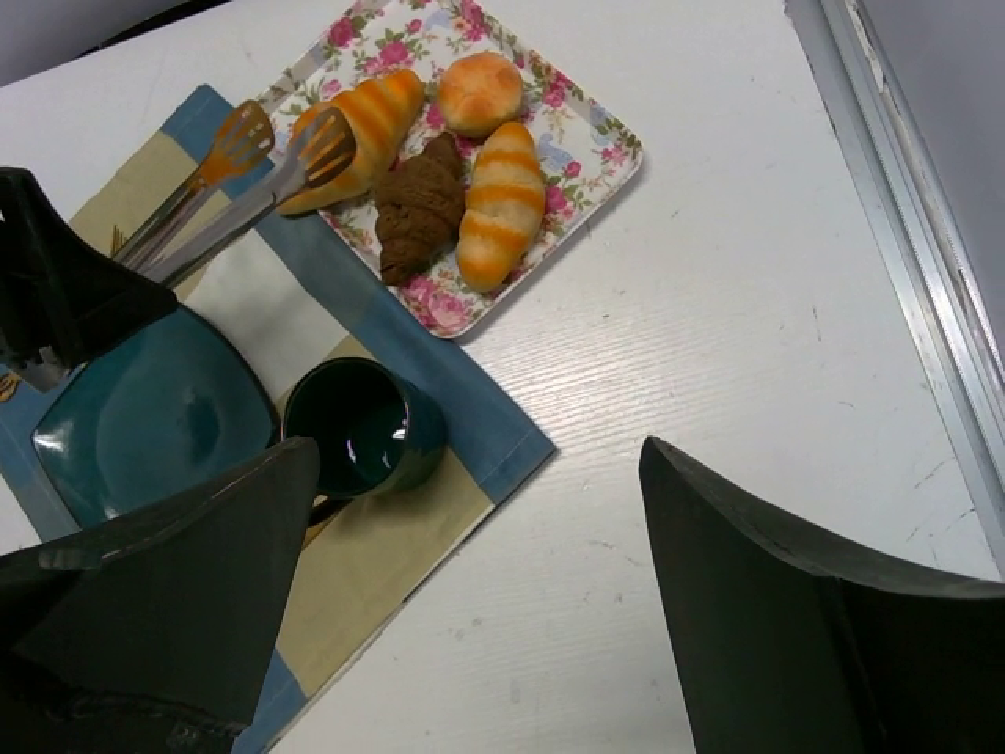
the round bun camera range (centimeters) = 46.3
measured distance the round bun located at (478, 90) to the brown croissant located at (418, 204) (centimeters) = 10.3
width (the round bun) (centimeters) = 6.9
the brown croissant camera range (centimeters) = 44.6
